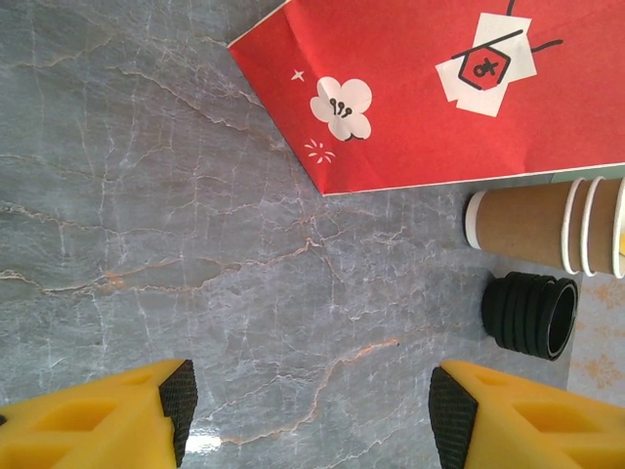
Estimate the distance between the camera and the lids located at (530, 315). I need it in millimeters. approx. 388mm
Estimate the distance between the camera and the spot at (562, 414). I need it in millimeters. approx. 68mm
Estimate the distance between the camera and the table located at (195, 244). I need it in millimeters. approx. 209mm
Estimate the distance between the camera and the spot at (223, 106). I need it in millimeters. approx. 216mm
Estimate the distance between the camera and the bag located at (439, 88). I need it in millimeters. approx. 160mm
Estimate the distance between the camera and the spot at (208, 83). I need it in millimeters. approx. 209mm
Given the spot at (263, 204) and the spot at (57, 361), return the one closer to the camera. the spot at (57, 361)
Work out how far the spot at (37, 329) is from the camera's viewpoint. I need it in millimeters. approx. 164mm
